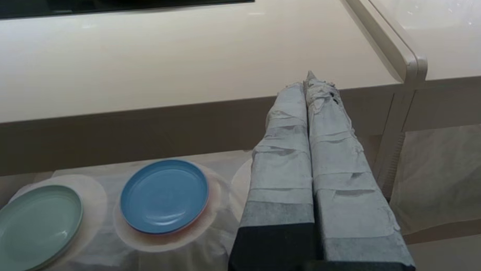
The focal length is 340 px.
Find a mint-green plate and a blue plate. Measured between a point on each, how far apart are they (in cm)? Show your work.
Mint-green plate: at (32, 229), depth ≈ 71.8 cm
Blue plate: at (165, 192), depth ≈ 78.3 cm
Difference across the image ≈ 27.2 cm
Depth difference = 78.3 − 71.8 = 6.5 cm
Straight-line distance = √(difference across the image² + depth difference²) = √(27.2² + 6.5²) = 28.0 cm
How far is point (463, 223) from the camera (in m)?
0.808
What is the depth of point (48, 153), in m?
0.409
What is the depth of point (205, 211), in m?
0.750
